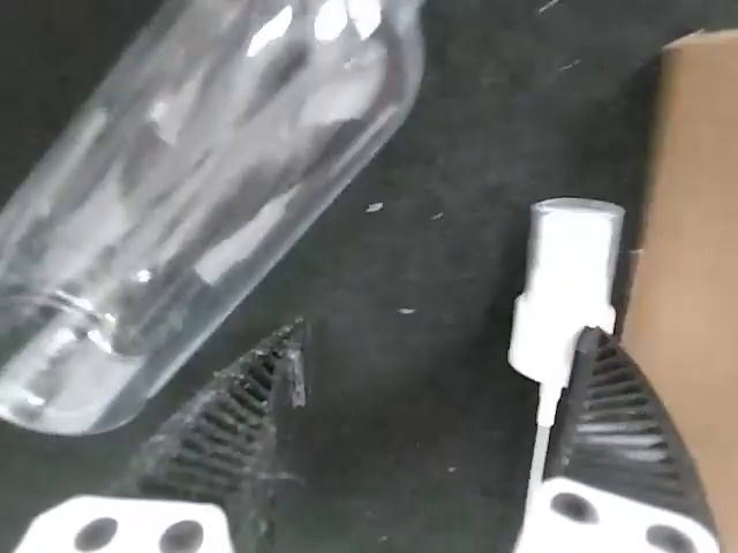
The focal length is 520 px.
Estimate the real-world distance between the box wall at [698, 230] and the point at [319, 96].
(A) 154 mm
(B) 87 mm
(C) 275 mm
(B)
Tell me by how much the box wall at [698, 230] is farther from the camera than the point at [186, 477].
28 mm
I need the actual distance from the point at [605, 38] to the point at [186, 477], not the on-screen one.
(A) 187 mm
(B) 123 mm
(B)
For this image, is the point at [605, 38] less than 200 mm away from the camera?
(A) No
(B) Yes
(B)
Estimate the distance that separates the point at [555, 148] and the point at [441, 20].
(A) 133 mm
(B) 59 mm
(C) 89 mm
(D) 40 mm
(D)
